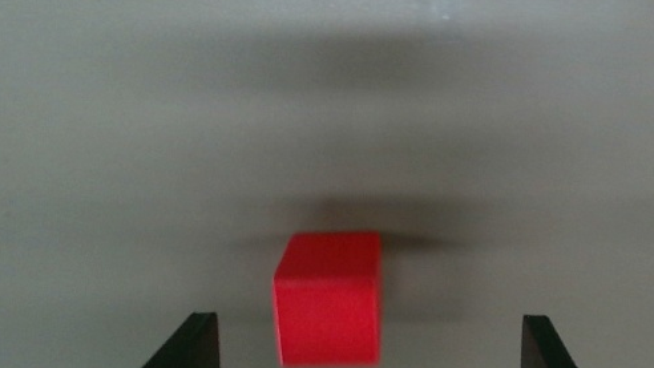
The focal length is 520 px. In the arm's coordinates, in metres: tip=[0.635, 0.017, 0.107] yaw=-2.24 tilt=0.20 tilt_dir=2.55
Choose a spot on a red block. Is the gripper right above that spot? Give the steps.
Red block: pixel (327, 273)
Where the gripper would land: (381, 184)
Offset right in the picture ~ -0.026 m
Offset up in the picture ~ -0.027 m
Picture right, in the arm's axes = (cos(yaw), sin(yaw)) = (cos(-2.24), sin(-2.24)) = (-0.620, -0.784)
Picture up, in the arm's axes = (-sin(yaw), cos(yaw)) = (0.784, -0.620)
Move = offset right * picture right + offset up * picture up = -0.026 * (-0.620, -0.784) + (-0.027) * (0.784, -0.620) = (-0.005, 0.037) m
Goal = tip + move = (0.635, 0.017) + (-0.005, 0.037) = (0.630, 0.054) m
Length of the move = sqrt((-0.005)**2 + 0.037**2) = 0.037 m
Lined up (within 0.02 m)? 0.037 >= 0.02, so no
